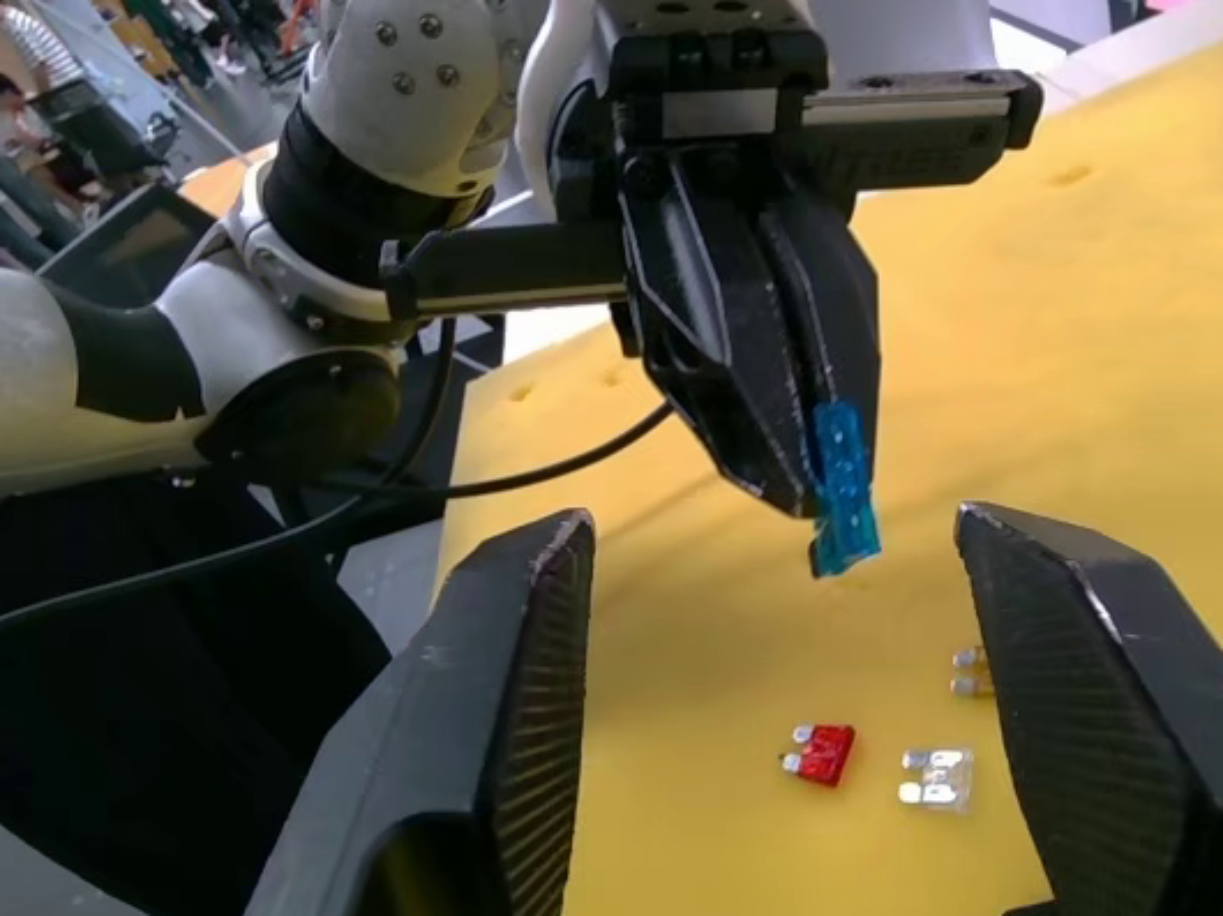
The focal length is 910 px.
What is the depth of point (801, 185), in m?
0.140
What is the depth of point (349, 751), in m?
0.062
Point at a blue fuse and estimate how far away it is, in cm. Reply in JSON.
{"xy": [841, 492], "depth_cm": 9.7}
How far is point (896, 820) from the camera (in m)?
0.240
